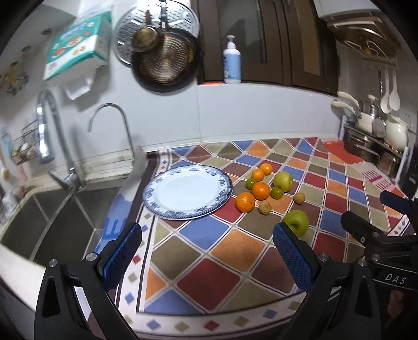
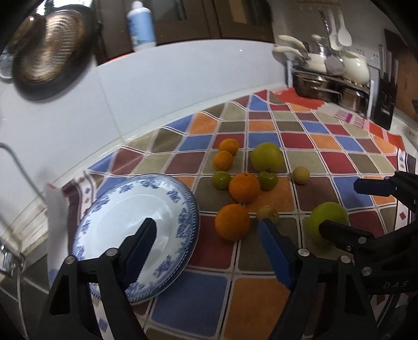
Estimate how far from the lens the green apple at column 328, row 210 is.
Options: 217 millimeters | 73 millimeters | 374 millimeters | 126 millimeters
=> 126 millimeters
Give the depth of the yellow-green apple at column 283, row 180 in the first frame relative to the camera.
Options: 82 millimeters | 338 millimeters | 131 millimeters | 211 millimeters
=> 338 millimeters
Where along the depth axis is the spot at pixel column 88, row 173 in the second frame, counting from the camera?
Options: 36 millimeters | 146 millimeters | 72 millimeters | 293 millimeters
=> 293 millimeters
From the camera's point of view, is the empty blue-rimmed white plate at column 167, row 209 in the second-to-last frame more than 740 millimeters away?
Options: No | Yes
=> No
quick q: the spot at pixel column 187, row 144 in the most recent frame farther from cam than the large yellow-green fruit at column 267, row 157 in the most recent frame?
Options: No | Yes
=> Yes
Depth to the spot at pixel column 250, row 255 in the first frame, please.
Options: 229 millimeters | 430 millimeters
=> 229 millimeters
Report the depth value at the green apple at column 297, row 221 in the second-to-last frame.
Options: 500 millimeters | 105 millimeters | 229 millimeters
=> 229 millimeters
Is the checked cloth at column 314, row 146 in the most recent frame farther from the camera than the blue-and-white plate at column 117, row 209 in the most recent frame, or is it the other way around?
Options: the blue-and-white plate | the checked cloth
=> the checked cloth
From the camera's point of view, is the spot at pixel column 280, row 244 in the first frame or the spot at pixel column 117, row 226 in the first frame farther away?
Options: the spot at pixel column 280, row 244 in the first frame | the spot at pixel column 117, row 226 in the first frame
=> the spot at pixel column 117, row 226 in the first frame
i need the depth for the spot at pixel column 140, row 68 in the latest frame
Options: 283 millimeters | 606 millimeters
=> 283 millimeters
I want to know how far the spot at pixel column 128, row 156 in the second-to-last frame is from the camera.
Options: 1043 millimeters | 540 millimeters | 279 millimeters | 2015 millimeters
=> 540 millimeters
